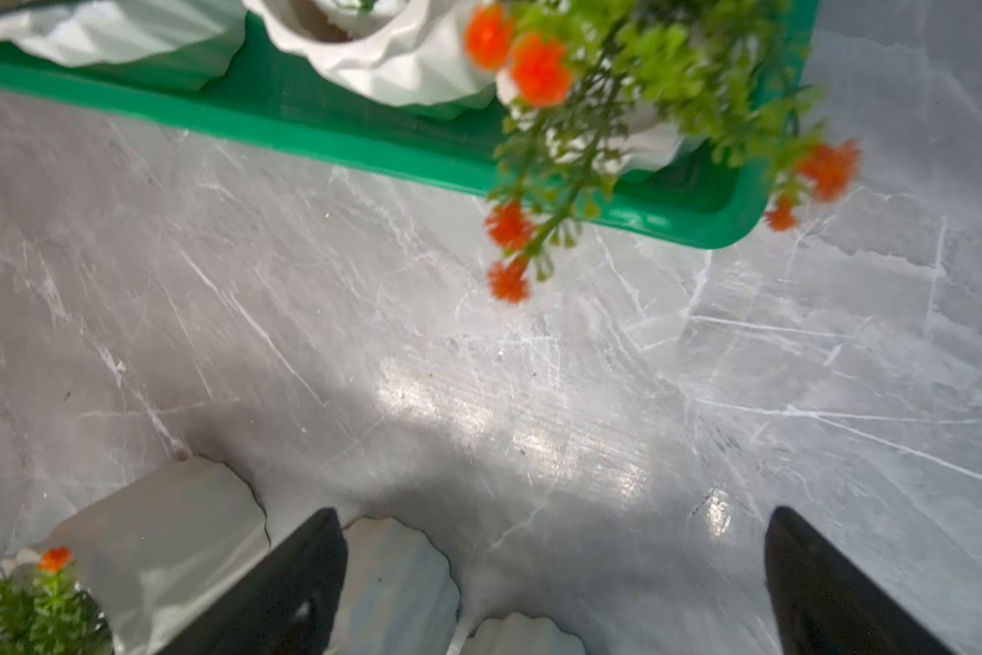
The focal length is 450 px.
If I'm looking through this camera, how far away is the pot at <406, 52>? Answer in a sentence. The pot at <406, 52> sits about 15.3 cm away.
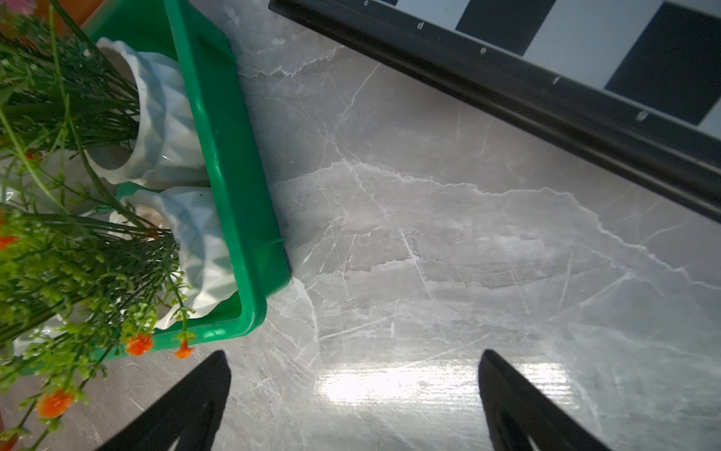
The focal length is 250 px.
If I'm looking through this camera, how far away is the black-and-grey chequered board at <586, 39>? Answer in a sentence. The black-and-grey chequered board at <586, 39> sits about 11.1 cm away.
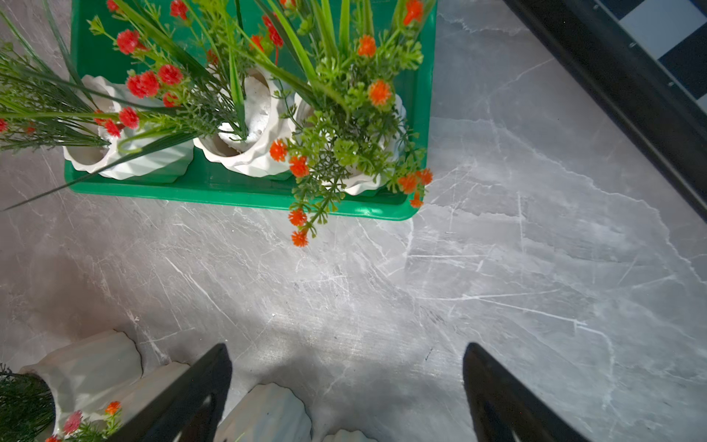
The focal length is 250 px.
If I'm looking through this camera, how far away is the box at <238, 191>? Answer in a sentence. The box at <238, 191> sits about 22.0 cm away.
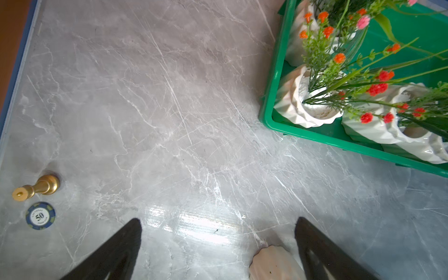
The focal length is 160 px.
If I'm looking through this camera, how far away is the blue poker chip at <40, 216>? Answer in a sentence. The blue poker chip at <40, 216> sits about 24.5 cm away.
